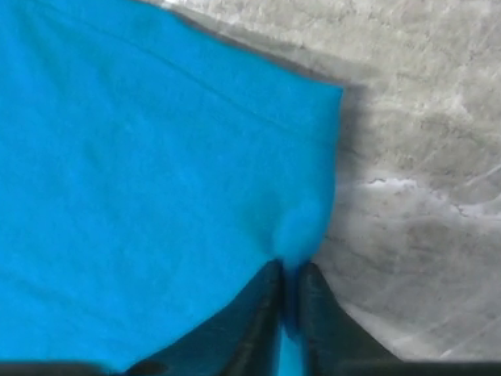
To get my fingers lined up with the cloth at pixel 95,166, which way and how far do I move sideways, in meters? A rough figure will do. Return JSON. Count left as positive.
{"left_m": 0.06}
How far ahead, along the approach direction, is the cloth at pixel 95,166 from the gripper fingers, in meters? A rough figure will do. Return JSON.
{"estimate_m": 0.03}
